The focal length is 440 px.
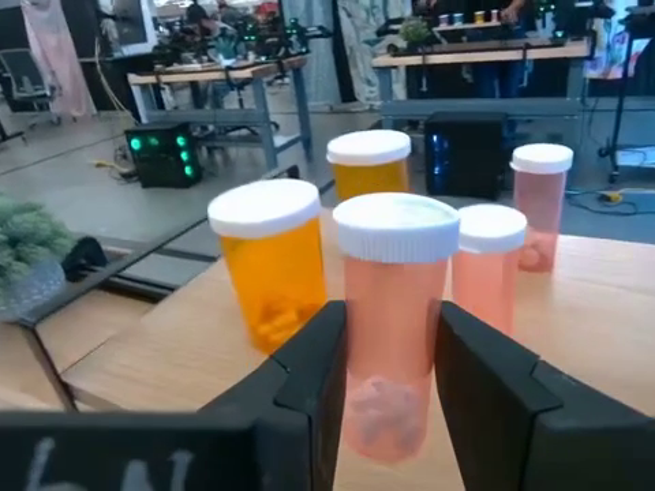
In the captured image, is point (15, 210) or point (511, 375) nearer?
point (511, 375)

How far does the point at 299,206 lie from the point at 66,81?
6.34m

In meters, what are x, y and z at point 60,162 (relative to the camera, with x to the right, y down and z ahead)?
(-2.729, -0.849, 4.594)

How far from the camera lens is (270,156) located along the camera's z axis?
3.49 metres

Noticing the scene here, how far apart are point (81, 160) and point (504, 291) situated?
5.21 m

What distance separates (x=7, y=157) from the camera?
16.480ft

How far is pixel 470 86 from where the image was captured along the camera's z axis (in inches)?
118.39

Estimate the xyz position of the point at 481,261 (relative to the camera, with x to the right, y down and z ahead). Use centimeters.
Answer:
(5.3, 0.5, 14.8)

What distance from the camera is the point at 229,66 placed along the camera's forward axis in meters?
3.28

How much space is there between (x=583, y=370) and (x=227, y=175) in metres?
3.70

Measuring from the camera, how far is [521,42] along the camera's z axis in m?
2.55

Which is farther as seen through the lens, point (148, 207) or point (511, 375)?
point (148, 207)

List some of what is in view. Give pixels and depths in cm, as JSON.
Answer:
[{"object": "pink bottle", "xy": [393, 321], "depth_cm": 9.1}]

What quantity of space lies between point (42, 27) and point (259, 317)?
639.9 centimetres

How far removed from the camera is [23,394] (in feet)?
1.34

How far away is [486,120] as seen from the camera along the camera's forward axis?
252.9 cm

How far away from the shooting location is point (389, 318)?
90 millimetres

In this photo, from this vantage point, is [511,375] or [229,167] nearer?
[511,375]
